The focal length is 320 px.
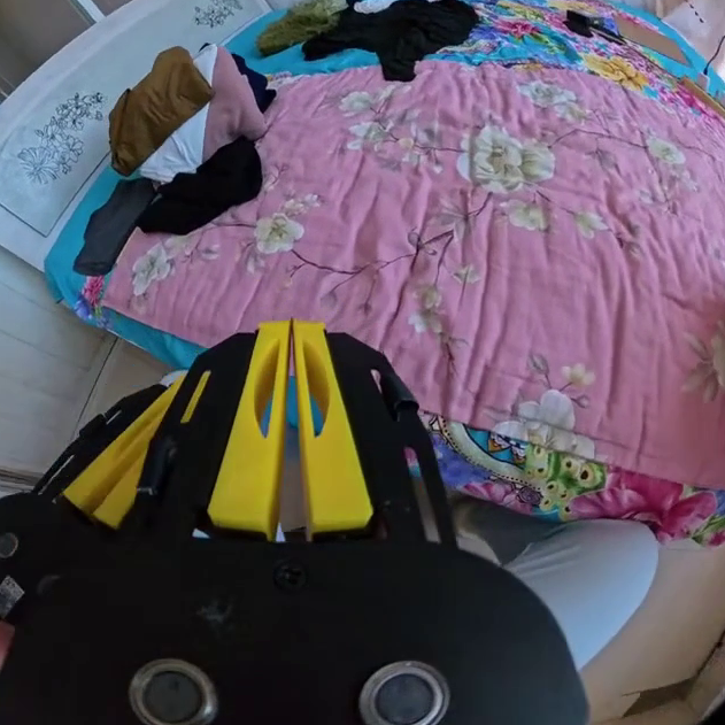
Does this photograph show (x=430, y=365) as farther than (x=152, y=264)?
No

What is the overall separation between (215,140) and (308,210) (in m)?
0.352

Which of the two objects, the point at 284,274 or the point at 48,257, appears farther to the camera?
the point at 48,257

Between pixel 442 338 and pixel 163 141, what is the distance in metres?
0.739

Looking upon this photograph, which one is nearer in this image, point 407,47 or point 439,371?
point 439,371

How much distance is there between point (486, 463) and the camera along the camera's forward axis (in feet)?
1.253

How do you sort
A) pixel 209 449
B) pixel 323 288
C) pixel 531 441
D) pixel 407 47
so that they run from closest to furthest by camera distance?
1. pixel 209 449
2. pixel 531 441
3. pixel 323 288
4. pixel 407 47

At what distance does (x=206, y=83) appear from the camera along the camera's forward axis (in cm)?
46.8

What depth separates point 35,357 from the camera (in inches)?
34.80

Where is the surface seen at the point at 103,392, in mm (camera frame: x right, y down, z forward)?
(-1193, 178, 1184)

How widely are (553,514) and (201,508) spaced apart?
47.0 centimetres

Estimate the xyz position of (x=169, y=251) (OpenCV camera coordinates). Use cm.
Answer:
(-39.2, -22.7, 55.1)

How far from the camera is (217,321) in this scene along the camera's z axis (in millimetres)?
485

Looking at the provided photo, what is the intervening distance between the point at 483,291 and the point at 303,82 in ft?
2.622

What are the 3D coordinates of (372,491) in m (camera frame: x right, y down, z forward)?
(0.003, 0.028, 0.068)

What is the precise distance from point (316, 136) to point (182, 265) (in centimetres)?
40.2

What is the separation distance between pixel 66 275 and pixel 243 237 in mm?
686

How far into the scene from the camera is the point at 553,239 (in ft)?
1.318

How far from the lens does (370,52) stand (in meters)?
0.688

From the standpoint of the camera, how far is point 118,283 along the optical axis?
572 millimetres

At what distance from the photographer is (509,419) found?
1.190ft

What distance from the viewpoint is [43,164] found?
57.2 cm

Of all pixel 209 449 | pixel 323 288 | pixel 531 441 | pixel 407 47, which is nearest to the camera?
pixel 209 449
